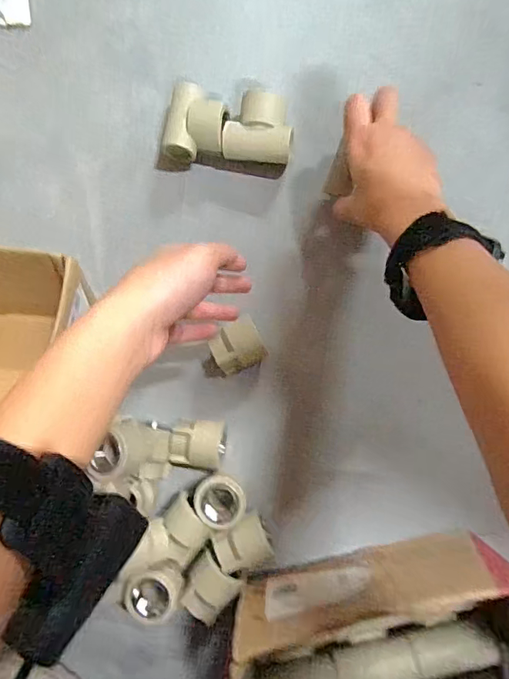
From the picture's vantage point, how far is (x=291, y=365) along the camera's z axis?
443 millimetres

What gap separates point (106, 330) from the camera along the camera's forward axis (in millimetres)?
202

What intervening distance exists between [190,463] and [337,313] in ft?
0.648

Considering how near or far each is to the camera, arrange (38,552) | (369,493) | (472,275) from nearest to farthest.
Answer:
1. (38,552)
2. (472,275)
3. (369,493)

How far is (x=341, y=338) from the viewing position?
435 mm

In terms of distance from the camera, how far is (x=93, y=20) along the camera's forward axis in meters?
0.453

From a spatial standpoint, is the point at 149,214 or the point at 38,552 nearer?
the point at 38,552

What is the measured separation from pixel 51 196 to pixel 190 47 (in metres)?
0.204

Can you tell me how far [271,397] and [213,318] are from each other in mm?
142

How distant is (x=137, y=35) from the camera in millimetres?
449

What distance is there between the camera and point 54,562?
0.613ft

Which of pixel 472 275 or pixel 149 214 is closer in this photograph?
pixel 472 275

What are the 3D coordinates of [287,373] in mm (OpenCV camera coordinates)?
(32, 34, 443)

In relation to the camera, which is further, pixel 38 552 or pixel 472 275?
pixel 472 275

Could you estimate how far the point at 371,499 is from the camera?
16.76 inches

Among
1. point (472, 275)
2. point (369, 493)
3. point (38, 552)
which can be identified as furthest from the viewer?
point (369, 493)

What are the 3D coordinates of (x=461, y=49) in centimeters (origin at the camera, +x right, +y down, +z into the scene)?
(19.9, -27.8, 43.0)

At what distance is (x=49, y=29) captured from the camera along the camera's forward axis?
0.460 m

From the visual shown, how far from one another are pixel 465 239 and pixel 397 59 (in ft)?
0.909

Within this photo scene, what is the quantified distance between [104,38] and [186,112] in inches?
5.42

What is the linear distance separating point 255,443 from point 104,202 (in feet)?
0.938

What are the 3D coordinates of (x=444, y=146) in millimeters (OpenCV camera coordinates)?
(182, -186, 430)

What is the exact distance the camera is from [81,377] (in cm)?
19.0
